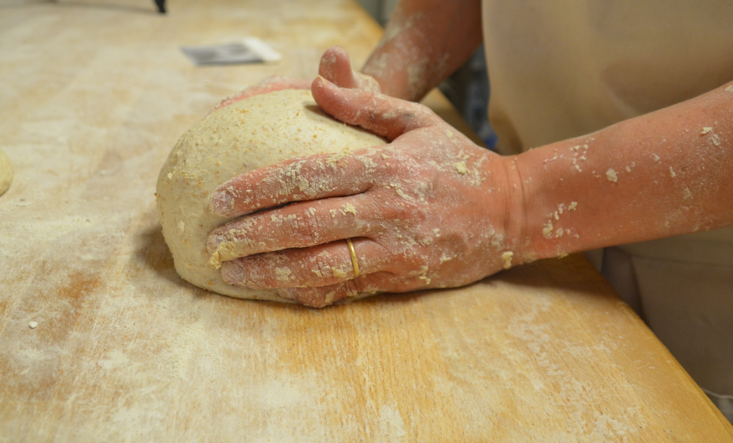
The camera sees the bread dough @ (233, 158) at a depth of 0.405 m.
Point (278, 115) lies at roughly 0.421 m from the camera.
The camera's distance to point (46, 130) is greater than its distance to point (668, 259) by 0.136 m.
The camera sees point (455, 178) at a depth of 0.408 m.
